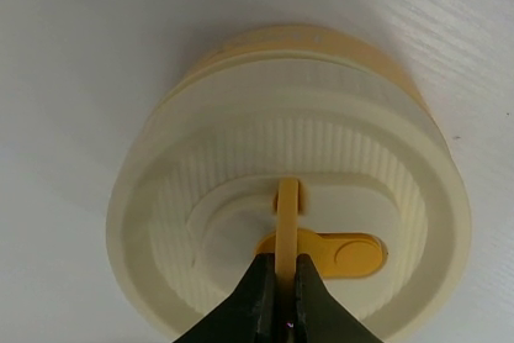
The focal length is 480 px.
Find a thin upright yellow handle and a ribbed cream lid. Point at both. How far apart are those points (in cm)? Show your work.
Thin upright yellow handle: pixel (289, 204), depth ≈ 13.8 cm
Ribbed cream lid: pixel (189, 241), depth ≈ 15.6 cm
Offset across the image ≈ 3.4 cm
Depth offset = 15.6 - 13.8 = 1.8 cm
Total distance = √(offset across the image² + depth offset²) = √(3.4² + 1.8²) = 3.8 cm
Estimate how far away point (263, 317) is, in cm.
9.4
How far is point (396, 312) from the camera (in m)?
0.17
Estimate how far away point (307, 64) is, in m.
0.13
